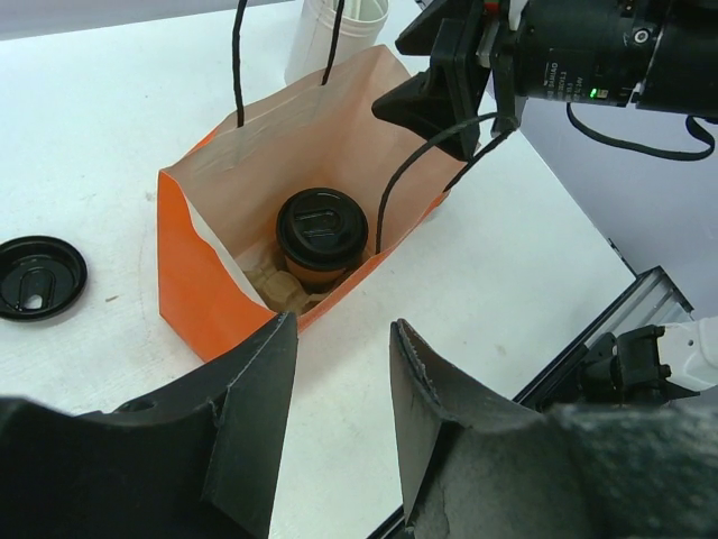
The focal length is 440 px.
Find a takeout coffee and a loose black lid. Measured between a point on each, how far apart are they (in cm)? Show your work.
Takeout coffee: at (322, 230), depth ≈ 41.4 cm
Loose black lid: at (39, 275), depth ≈ 42.8 cm
Gap in the image plane ≈ 28.2 cm
Depth gap = 42.8 − 41.4 = 1.4 cm
Distance = √(gap in the image plane² + depth gap²) = √(28.2² + 1.4²) = 28.2 cm
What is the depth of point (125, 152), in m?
0.517
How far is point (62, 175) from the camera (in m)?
0.481
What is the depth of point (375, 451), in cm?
48.1
